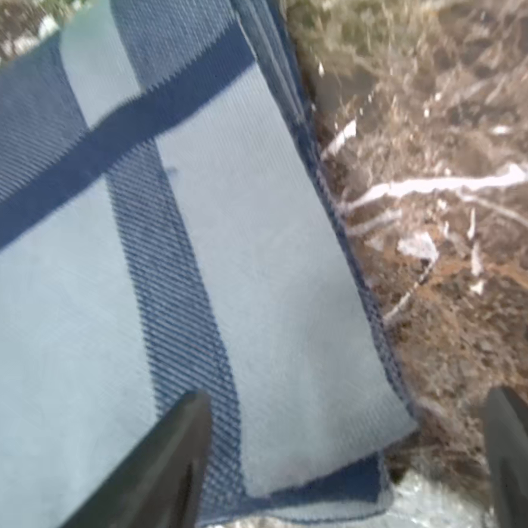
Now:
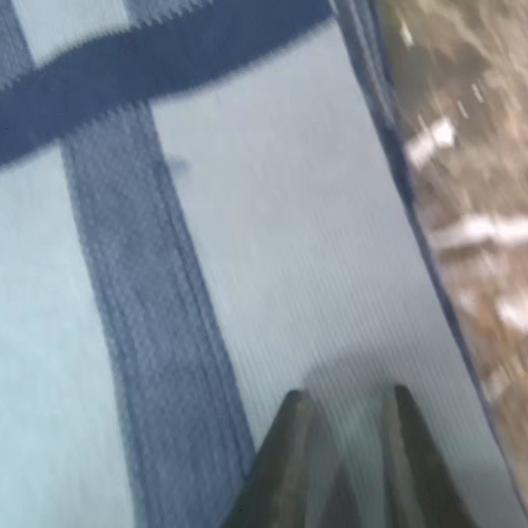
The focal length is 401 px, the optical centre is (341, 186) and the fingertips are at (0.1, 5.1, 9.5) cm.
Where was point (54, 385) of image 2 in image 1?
[107, 330]
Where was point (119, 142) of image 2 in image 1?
[138, 165]
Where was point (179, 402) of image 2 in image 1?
[179, 325]
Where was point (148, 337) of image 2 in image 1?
[159, 285]
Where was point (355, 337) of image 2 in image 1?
[282, 261]
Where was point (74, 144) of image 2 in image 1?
[112, 173]
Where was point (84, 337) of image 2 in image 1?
[123, 294]
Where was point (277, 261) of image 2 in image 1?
[231, 219]
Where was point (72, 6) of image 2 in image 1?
[108, 89]
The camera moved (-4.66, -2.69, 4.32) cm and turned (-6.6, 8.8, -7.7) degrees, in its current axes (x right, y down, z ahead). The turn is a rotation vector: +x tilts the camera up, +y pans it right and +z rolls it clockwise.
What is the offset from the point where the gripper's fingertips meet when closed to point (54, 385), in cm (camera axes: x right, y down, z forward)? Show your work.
Match in image 1: (107, 330)
Lens distortion: small
With the camera's turn undone = (107, 330) rotated by (6.6, -8.8, 7.7) degrees = (9, 254)
Shift in y = 254 - 385 = -131 px
Pixels from centre = 254 - 186 = 68 px
Depth = (focal length * move down - pixels from centre * move ahead) / shift = (401 * (-2.69) - 68 * 4.32) / (-131) = (-1078.69 - 293.76) / (-131) = -1372.45 / (-131) = 10.5 cm
Right of the camera: about -7.6 cm
Down from the camera: about 4.9 cm
Offset = (right, down, depth) - fingertips = (-7.6, 4.9, 10.5) - (0.1, 5.1, 9.5) = (-7.7, -0.2, 1.0) cm
Is that point where the fingertips would close? no
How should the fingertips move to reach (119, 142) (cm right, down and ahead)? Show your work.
Match in image 1: (138, 165)
Lens distortion: small
With the camera's turn undone = (138, 165) rotated by (6.6, -8.8, 7.7) degrees = (58, 79)
Shift in y = 79 - 142 = -63 px
Pixels from centre = 79 - 186 = -107 px
Depth = (focal length * move down - pixels from centre * move ahead) / shift = (401 * (-2.69) - (-107) * 4.32) / (-63) = (-1078.69 - (-462.24)) / (-63) = -616.45 / (-63) = 9.8 cm
Right of the camera = (x - centre x) * depth / focal length = (119 - 341) * 9.8 / 401 = -5.4 cm
Down from the camera = (y - centre y) * depth / focal length = (142 - 186) * 9.8 / 401 = -1.1 cm
Offset = (right, down, depth) - fingertips = (-5.4, -1.1, 9.8) - (0.1, 5.1, 9.5) = (-5.5, -6.2, 0.3) cm
Is that point where the fingertips would close? no
